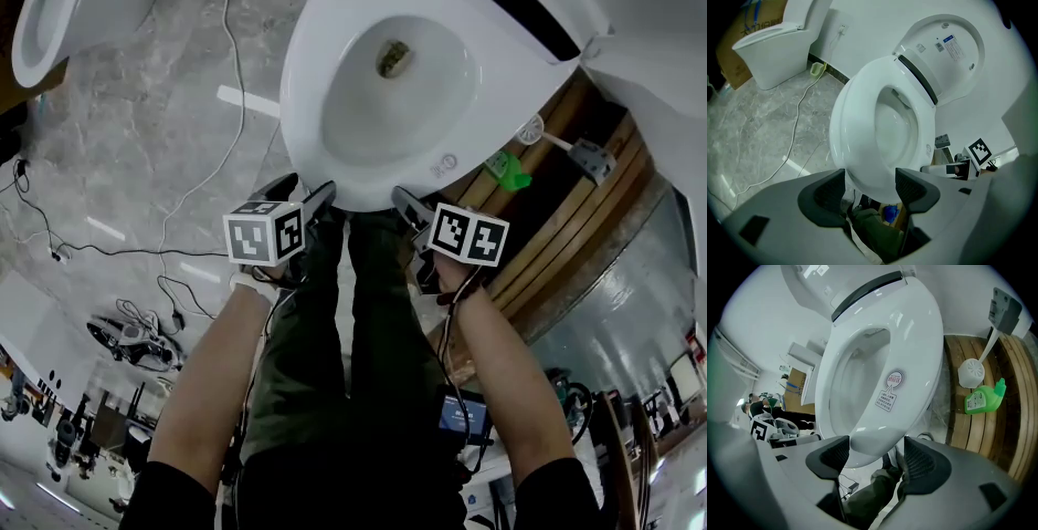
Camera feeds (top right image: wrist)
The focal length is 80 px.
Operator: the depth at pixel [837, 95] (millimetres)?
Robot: It's roughly 633 mm from the lens.
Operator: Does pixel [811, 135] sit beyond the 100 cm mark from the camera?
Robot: Nope.
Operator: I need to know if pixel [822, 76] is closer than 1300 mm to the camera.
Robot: Yep.
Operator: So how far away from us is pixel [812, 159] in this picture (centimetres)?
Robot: 39.1 cm, roughly.
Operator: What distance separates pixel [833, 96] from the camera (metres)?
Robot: It's roughly 0.608 m from the lens.
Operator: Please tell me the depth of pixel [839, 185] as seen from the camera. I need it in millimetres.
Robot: About 69 mm from the camera.
